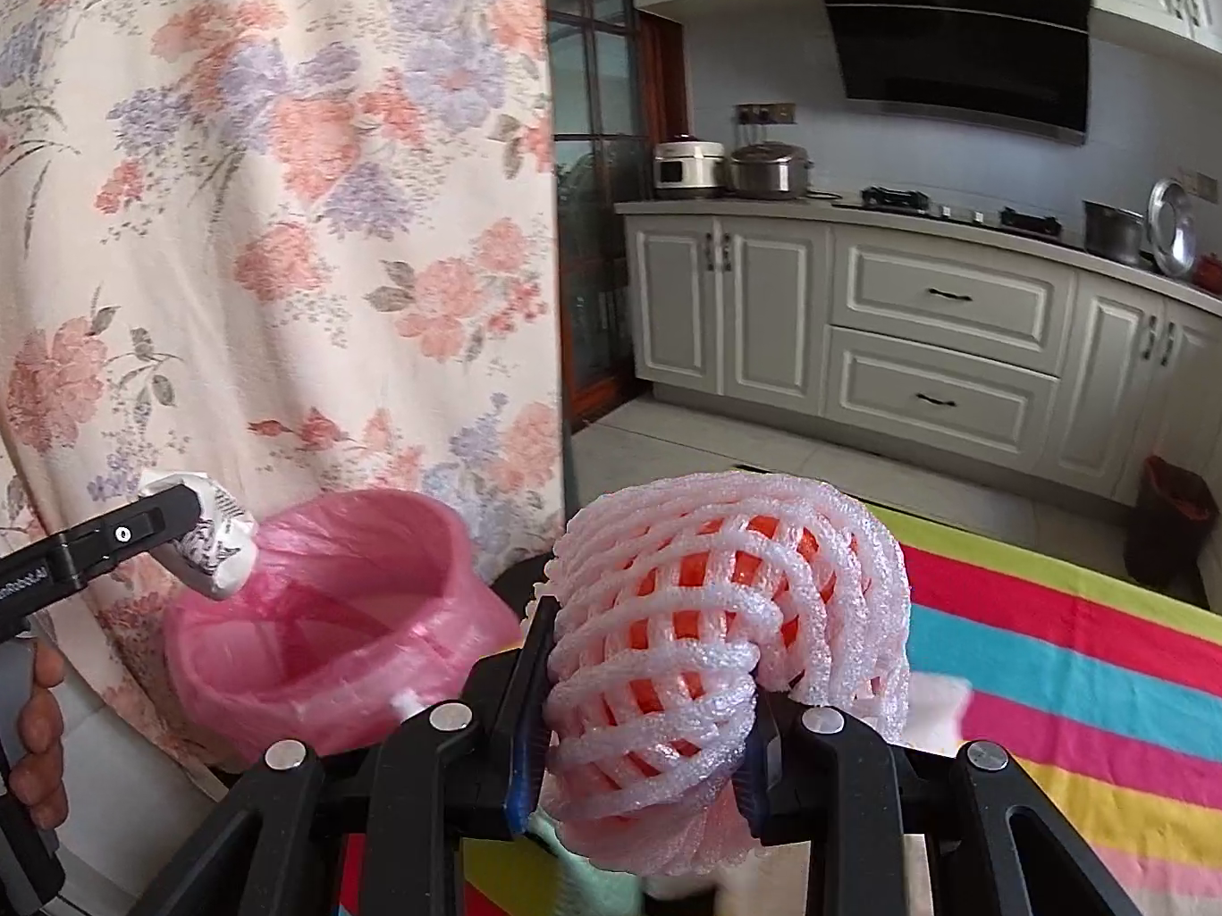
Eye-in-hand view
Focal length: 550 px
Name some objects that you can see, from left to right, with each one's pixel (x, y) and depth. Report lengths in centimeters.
- pink trash bag: [358, 613]; 47.7 cm
- metal pot lid: [678, 148]; 172.7 cm
- white rice cooker: [685, 167]; 174.4 cm
- metal pot lid: [763, 152]; 164.8 cm
- stainless steel pot: [764, 170]; 164.5 cm

